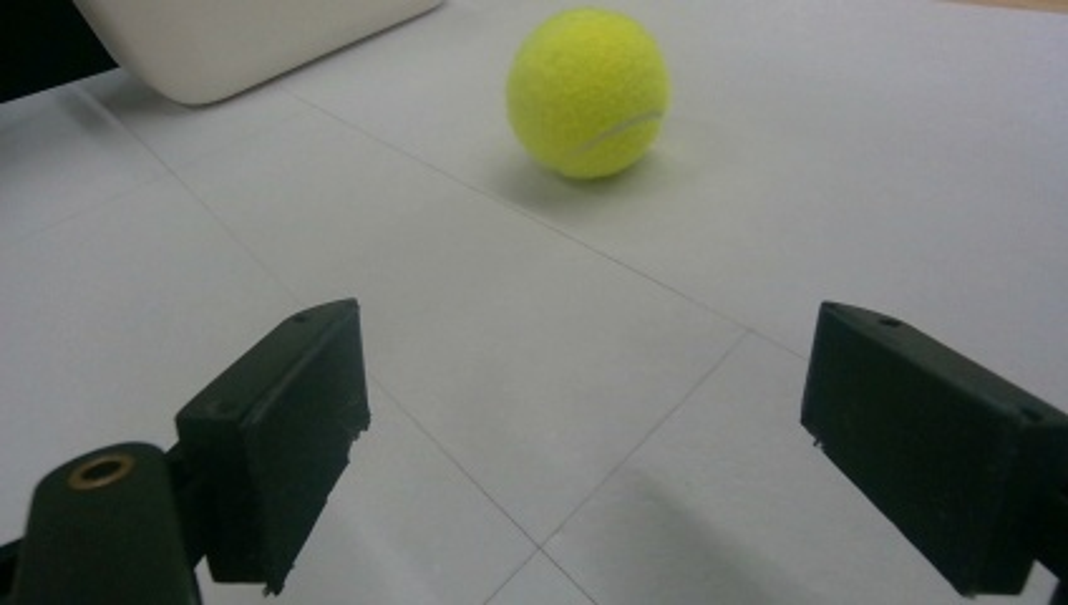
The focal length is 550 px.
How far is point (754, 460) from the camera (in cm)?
14.3
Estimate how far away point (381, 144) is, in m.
0.30
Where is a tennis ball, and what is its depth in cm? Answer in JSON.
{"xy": [588, 76], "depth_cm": 19.9}
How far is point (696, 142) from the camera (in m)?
0.26
